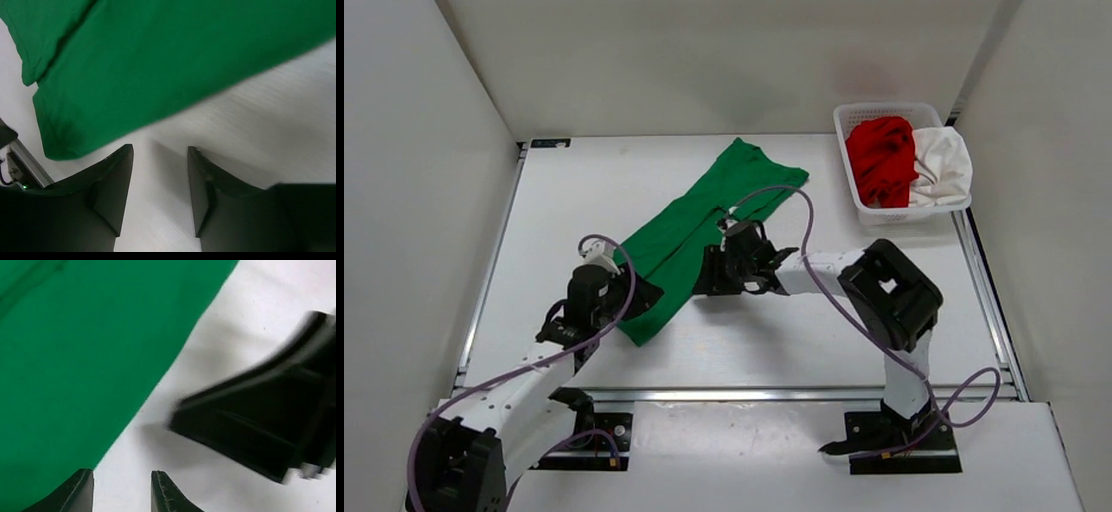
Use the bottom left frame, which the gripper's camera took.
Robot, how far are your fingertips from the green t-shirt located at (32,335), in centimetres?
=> About 10.7cm
